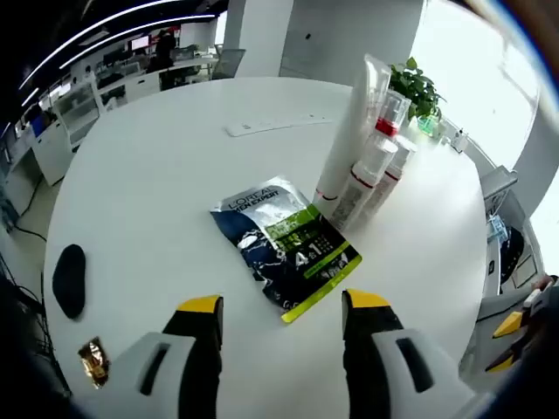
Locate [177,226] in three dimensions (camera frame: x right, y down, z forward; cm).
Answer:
(-12.5, 2.0, 19.5)

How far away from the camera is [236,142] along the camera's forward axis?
0.321 meters

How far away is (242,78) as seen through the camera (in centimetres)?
72.8

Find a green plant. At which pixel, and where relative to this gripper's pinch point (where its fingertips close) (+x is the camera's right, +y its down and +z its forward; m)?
(416, 82), offset (0.651, -0.666, 0.423)

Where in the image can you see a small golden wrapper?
(92, 362)

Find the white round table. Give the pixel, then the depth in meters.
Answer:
(157, 175), 0.241 meters

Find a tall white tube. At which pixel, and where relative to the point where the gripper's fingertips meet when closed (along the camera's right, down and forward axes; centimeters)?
(353, 132), offset (6.3, -11.7, 1.5)

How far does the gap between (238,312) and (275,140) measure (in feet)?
0.989

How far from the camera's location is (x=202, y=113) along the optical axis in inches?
15.84

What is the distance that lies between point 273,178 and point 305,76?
322.0 cm

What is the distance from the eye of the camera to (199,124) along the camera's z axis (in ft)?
1.176

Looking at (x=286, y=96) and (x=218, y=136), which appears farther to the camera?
(x=286, y=96)

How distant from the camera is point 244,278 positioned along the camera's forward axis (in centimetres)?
17.2

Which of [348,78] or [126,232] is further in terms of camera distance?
[348,78]

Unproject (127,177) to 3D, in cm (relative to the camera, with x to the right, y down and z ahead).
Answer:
(-26.7, -5.5, 23.0)

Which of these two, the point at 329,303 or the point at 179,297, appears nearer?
the point at 179,297

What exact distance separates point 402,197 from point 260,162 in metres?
0.269

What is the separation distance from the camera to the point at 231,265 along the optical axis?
17.8 cm

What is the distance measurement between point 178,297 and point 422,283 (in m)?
0.303

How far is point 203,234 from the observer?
0.196m

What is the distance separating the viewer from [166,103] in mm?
455
